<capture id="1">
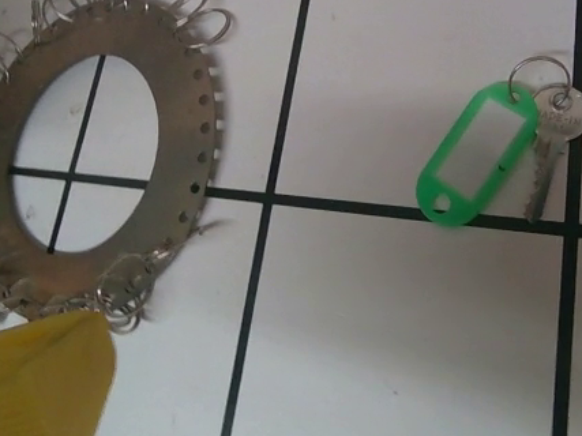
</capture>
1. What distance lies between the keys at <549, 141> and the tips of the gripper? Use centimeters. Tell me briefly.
Around 9.4 centimeters to the keys at <549, 141>.
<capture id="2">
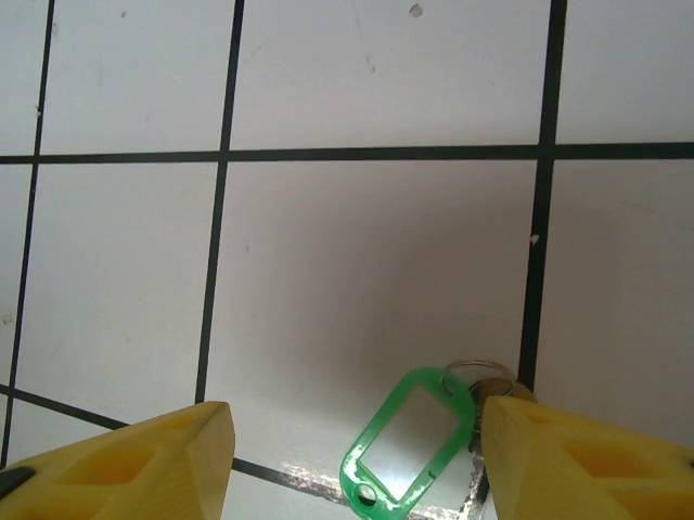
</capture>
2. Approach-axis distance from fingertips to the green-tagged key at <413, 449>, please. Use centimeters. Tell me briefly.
About 1.3 centimeters, forward only.
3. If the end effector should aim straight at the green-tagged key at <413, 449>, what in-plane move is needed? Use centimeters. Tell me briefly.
Approximately 1.6 centimeters to the right and 2.4 centimeters down.
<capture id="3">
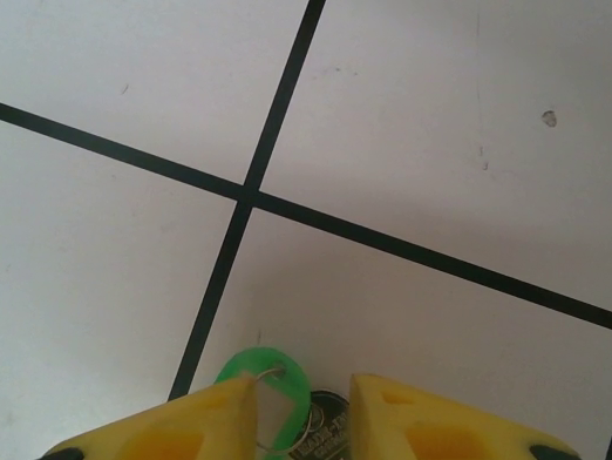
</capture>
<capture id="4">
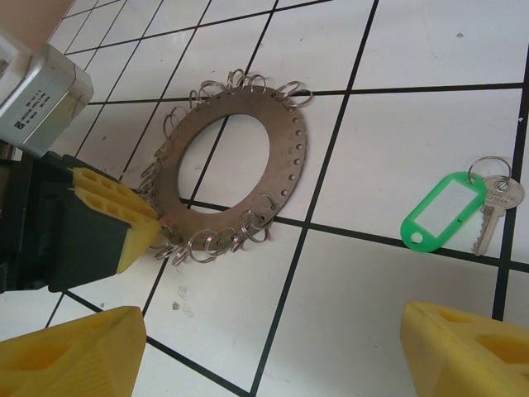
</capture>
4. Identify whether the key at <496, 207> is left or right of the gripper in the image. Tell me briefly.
I'm going with right.
